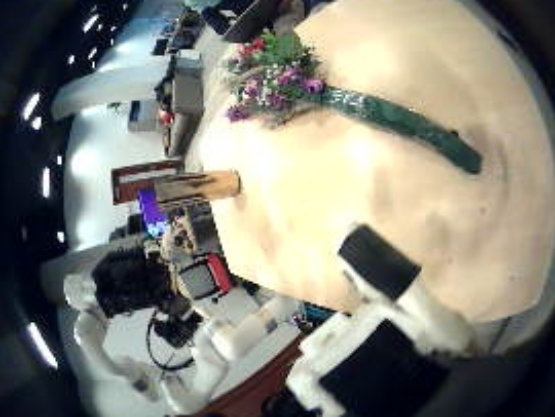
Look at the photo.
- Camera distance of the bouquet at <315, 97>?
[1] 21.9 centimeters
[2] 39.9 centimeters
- 1
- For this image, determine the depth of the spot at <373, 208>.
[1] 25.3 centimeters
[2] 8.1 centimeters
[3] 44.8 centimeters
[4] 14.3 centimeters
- 1
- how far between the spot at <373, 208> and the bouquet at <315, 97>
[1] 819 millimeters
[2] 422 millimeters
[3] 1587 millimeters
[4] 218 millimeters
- 4
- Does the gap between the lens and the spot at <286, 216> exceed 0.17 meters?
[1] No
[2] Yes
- 2
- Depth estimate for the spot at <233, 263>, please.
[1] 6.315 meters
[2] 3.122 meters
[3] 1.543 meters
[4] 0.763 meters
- 4
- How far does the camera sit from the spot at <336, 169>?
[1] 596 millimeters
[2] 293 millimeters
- 2
